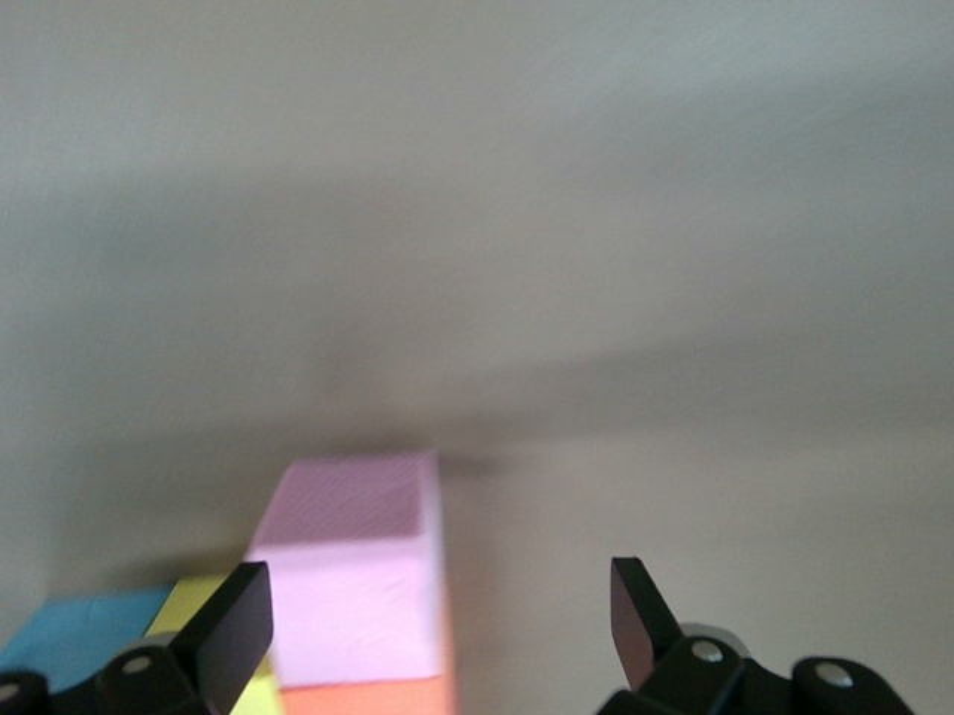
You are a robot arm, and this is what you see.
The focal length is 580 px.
[request] If the light blue block at [70, 636] were shoved sideways into the pink block at [349, 529], which side of the light blue block at [70, 636] would take the hit, left or right, as the camera sees it?
[reply] Right.
[request] Turn the picture a quarter turn counterclockwise: would the pink block at [349, 529] be below or above the light blue block at [70, 636]?
[reply] Above.
